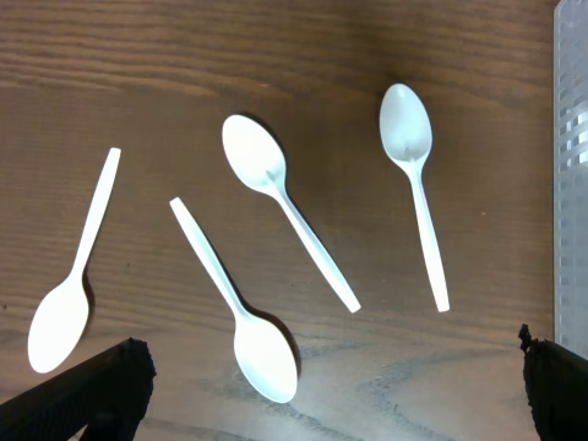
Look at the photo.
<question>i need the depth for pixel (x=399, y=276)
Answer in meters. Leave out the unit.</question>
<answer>0.288</answer>
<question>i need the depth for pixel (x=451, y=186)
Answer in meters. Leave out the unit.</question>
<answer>0.290</answer>
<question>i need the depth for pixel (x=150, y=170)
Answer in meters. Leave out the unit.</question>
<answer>0.320</answer>
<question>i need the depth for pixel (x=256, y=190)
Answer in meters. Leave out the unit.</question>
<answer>0.308</answer>
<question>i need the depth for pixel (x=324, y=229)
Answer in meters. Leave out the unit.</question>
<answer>0.299</answer>
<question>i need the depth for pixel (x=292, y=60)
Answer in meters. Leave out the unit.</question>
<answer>0.315</answer>
